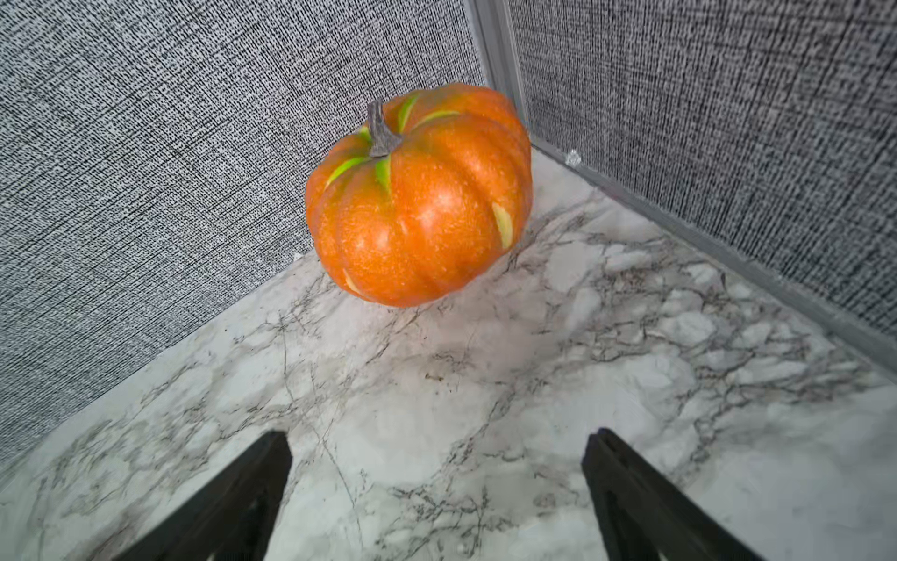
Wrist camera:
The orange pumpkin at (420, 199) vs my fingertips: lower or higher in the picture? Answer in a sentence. In the picture, the orange pumpkin at (420, 199) appears higher than the fingertips.
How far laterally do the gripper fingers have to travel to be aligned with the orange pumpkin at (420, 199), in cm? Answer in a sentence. The lateral move that lines the hand up with the orange pumpkin at (420, 199) is 1.4cm to the left.
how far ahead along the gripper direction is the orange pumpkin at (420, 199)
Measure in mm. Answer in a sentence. The orange pumpkin at (420, 199) lies ahead of the gripper tips, along the gripper axis, by 153mm.
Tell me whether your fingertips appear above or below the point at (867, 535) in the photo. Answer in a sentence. The fingertips appear above the point at (867, 535) in the photo.
